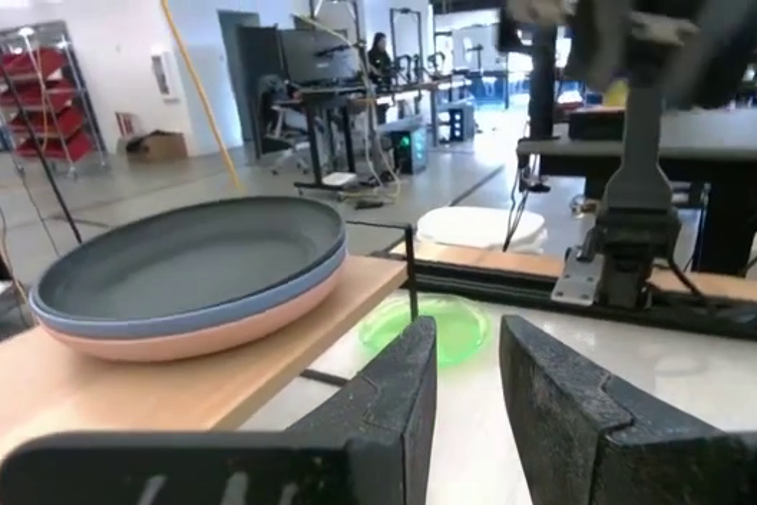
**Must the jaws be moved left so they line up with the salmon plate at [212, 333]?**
yes

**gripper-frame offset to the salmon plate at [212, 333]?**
left: 5.0in, down: 2.5in and forward: 4.8in

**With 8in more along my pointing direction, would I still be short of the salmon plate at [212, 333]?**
no

